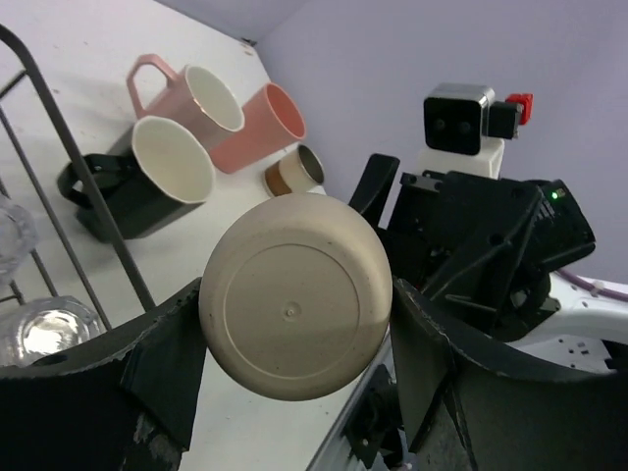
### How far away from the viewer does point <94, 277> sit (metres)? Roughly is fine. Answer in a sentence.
Measured from the camera, point <94, 277> is 0.34 metres away.

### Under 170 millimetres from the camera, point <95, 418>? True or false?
true

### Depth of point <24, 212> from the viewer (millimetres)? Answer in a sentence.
Point <24, 212> appears at a camera distance of 220 millimetres.

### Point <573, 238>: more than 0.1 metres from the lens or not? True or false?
true

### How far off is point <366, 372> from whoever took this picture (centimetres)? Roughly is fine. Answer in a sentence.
The distance between the lens and point <366, 372> is 67 centimetres.

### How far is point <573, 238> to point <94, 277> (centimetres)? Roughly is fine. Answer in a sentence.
Measured point to point, point <573, 238> and point <94, 277> are 40 centimetres apart.

